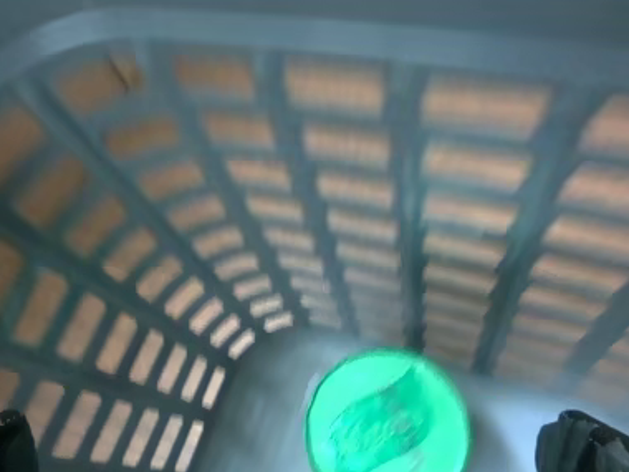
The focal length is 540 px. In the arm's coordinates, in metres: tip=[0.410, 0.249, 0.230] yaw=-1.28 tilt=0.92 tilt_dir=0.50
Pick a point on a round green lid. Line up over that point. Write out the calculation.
Round green lid: pixel (388, 421)
Going straight down, the gripper lands at: (379, 469)
Error right in the image ≈ 0.004 m
Error up in the image ≈ 0.018 m
Image right, in the arm's axes = (cos(yaw), sin(yaw)) = (cos(-1.28), sin(-1.28)) = (0.287, -0.958)
Image up, in the arm's axes = (-sin(yaw), cos(yaw)) = (0.958, 0.287)
Move = error right · image right + error up · image up = 0.004 · (0.287, -0.958) + 0.018 · (0.958, 0.287) = (0.018, 0.001) m
New position = tip + move = (0.410, 0.249) + (0.018, 0.001) = (0.428, 0.250) m
Distance to move = √(0.018² + 0.001²) = 0.018 m
Lined up already (within 0.02 m)? 0.018 < 0.02, so yes
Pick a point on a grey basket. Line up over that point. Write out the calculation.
Grey basket: pixel (131, 158)
Going straight down, the gripper lands at: (379, 469)
Error right in the image ≈ -0.065 m
Error up in the image ≈ 0.091 m
Image right, in the arm's axes = (cos(yaw), sin(yaw)) = (cos(-1.28), sin(-1.28)) = (0.287, -0.958)
Image up, in the arm's axes = (-sin(yaw), cos(yaw)) = (0.958, 0.287)
Move = error right · image right + error up · image up = -0.065 · (0.287, -0.958) + 0.091 · (0.958, 0.287) = (0.069, 0.088) m
New position = tip + move = (0.410, 0.249) + (0.069, 0.088) = (0.479, 0.337) m
Distance to move = √(0.069² + 0.088²) = 0.112 m
Lined up already (within 0.02 m)? 0.112 ≥ 0.02, so no
